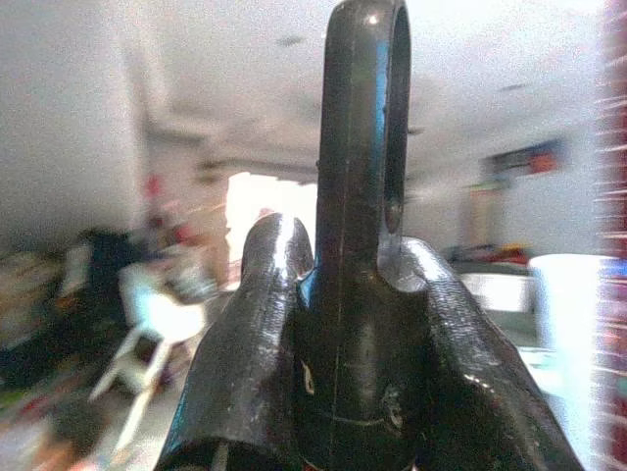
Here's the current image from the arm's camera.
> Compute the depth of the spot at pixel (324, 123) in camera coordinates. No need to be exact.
6 cm
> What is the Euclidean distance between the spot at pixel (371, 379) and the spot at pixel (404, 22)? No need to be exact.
6 cm
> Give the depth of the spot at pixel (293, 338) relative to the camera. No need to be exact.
6 cm
